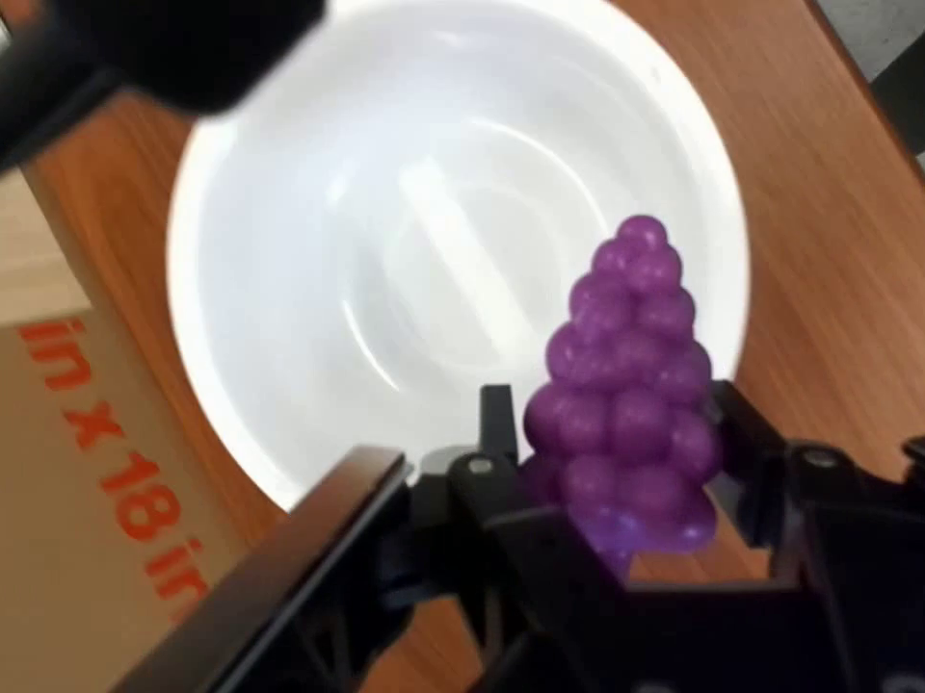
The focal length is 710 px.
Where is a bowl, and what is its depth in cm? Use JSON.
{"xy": [416, 179], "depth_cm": 31.9}
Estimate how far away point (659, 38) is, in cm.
30.5
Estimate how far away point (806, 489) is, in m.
0.115
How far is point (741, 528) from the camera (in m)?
0.143
